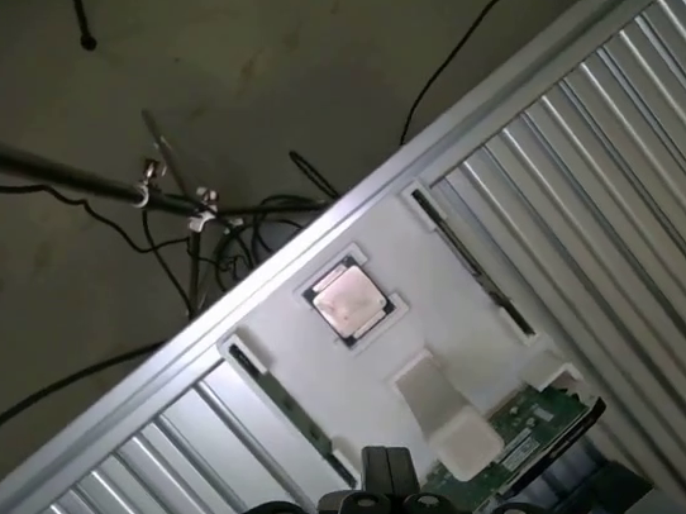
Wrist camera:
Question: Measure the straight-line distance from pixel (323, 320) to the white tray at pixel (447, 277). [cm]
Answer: About 9.9 centimetres.

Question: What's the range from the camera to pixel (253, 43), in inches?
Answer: About 48.5 inches.

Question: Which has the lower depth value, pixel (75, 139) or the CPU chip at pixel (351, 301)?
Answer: The CPU chip at pixel (351, 301).

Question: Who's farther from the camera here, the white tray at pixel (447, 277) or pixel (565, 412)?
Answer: The white tray at pixel (447, 277).

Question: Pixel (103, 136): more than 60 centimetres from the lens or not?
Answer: Yes.

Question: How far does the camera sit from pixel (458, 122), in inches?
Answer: About 15.0 inches.

